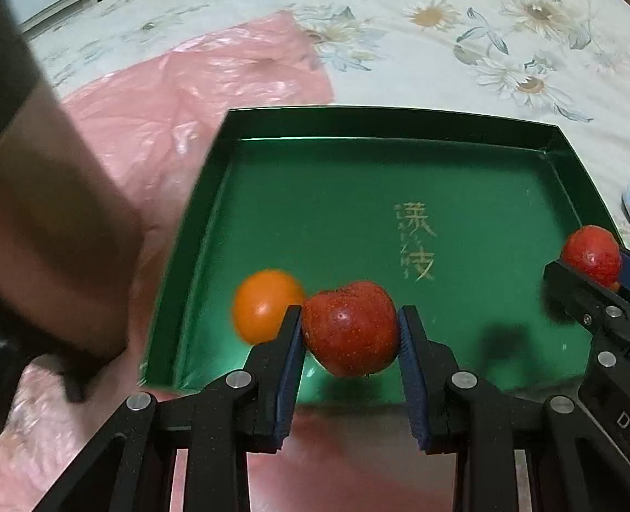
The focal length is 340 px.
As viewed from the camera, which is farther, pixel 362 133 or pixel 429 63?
pixel 429 63

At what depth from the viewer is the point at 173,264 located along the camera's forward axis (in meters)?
0.183

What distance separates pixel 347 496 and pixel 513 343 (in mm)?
127

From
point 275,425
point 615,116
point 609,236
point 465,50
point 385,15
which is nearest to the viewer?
point 275,425

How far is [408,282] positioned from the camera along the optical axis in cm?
19.8

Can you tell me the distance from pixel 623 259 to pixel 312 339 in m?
0.154

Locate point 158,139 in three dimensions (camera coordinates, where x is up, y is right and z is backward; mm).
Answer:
(105, -150, -279)

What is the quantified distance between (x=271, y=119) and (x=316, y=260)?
0.130m

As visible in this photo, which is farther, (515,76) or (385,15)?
(385,15)

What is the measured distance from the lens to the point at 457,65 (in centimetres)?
33.4

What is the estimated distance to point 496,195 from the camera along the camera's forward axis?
23.1 centimetres

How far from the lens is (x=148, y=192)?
0.240 m

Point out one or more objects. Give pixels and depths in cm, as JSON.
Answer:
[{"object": "shallow dark-green rectangular tray", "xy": [391, 123], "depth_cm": 25.5}, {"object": "round red apple", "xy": [350, 328], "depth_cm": 9.7}, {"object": "round orange citrus fruit", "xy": [266, 305], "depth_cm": 15.6}, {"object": "crinkled pink plastic sheet", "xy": [172, 101], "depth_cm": 28.9}]

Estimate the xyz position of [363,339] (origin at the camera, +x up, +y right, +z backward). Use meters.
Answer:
(-0.025, 0.014, -0.096)

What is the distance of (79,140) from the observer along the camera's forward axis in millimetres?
149

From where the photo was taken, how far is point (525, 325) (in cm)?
17.5

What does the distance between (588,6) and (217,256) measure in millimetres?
660

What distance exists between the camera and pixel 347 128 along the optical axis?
0.860 feet
